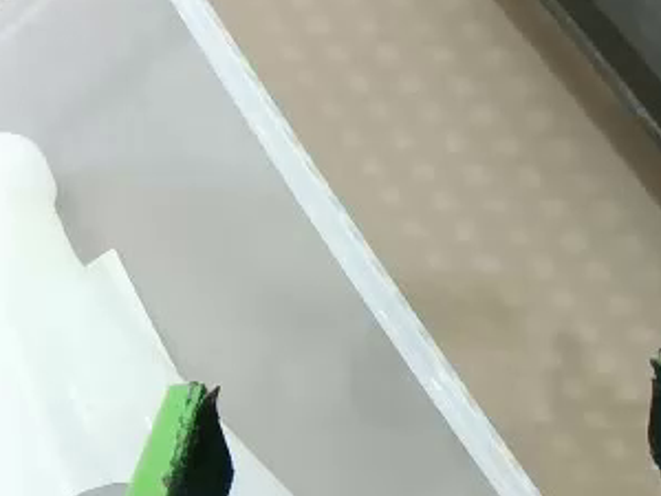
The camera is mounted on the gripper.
**Where along the depth axis is point (276, 347), counting from the camera? Roughly is fine.**
26 cm

**Where along the depth axis is point (197, 230), counting from the camera? Roughly is fine.**
27 cm

**Where along the depth axis is point (565, 391), counting from the camera? Roughly is fine.**
24 cm

**Where along the depth axis is point (598, 441), counting from the camera? Roughly is fine.**
24 cm

**Where along the depth axis is point (514, 234), counting from the camera? Roughly is fine.**
25 cm

**Where along the depth axis is point (42, 199), counting from the camera? Roughly is fine.**
25 cm

**Please give distance of point (598, 441) from point (197, 230). Roughly is fine.**
15 cm

